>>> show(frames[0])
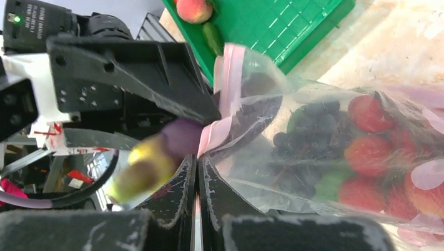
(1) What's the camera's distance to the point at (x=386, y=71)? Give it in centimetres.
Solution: roughly 35.1 cm
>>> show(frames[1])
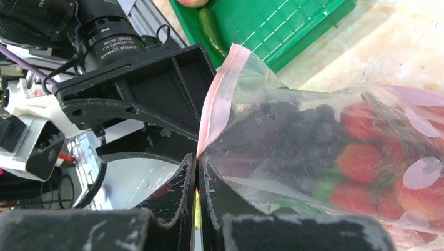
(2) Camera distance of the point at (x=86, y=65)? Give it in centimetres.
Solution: roughly 21.2 cm
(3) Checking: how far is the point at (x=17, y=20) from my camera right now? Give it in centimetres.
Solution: roughly 17.6 cm
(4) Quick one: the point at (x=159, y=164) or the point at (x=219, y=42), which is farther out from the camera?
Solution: the point at (x=159, y=164)
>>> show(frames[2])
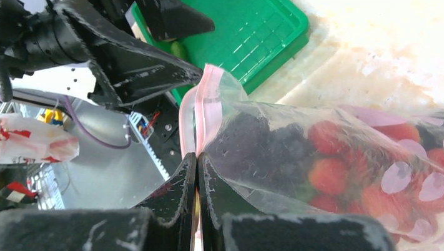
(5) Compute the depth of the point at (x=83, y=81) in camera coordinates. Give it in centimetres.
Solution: roughly 46.7 cm
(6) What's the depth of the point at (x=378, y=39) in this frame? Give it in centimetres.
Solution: roughly 38.1 cm
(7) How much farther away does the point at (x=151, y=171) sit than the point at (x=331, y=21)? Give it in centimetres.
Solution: roughly 15.9 cm
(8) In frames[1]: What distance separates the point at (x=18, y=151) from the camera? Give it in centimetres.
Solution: roughly 18.4 cm
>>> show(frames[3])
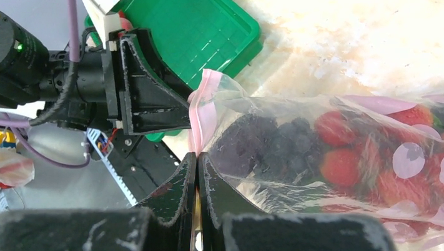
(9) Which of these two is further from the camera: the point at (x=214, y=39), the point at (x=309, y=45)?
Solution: the point at (x=214, y=39)
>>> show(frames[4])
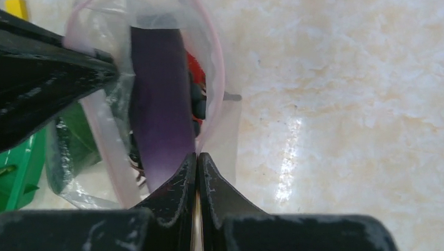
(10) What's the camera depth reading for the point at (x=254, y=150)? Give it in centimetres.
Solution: roughly 40.2 cm
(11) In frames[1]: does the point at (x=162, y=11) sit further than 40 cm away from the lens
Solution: yep
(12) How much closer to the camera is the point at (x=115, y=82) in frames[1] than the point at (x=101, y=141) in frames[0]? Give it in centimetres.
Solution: 4.7 cm
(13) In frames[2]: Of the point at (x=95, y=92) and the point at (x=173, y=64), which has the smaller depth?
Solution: the point at (x=173, y=64)
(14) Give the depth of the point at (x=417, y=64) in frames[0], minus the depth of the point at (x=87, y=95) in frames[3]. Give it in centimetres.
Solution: 5.6 cm
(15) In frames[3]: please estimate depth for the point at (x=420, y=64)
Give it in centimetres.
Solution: roughly 33.4 cm
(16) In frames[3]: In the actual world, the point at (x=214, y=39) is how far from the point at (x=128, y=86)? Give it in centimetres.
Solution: roughly 26.2 cm
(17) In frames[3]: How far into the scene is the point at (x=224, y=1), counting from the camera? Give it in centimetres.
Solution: roughly 40.9 cm
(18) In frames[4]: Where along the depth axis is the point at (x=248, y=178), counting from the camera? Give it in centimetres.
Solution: roughly 40.4 cm
